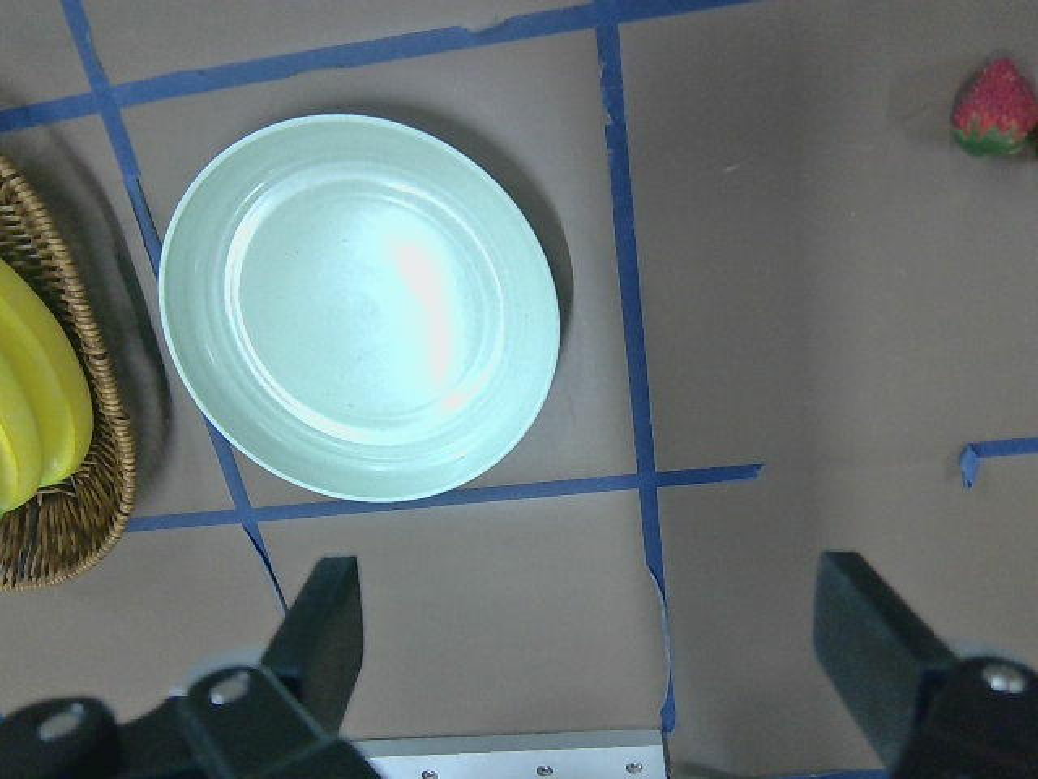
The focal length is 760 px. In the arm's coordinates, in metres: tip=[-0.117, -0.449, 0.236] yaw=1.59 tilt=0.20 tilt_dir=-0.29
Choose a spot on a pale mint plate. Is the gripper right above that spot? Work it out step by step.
Pale mint plate: at (359, 301)
Going straight down, the gripper lands at: (593, 279)
Gap right in the image ~ -0.117 m
Gap up in the image ~ -0.009 m
Image right, in the arm's axes = (cos(yaw), sin(yaw)) = (cos(1.59), sin(1.59)) = (-0.019, 1.000)
Image up, in the arm's axes = (-sin(yaw), cos(yaw)) = (-1.000, -0.019)
Move = gap right * image right + gap up * image up = -0.117 * (-0.019, 1.000) + (-0.009) * (-1.000, -0.019) = (0.011, -0.117) m
New position = tip + move = (-0.117, -0.449) + (0.011, -0.117) = (-0.106, -0.566) m
Length of the move = sqrt(0.011**2 + (-0.117)**2) = 0.118 m
Lined up (within 0.02 m)? 0.118 >= 0.02, so no
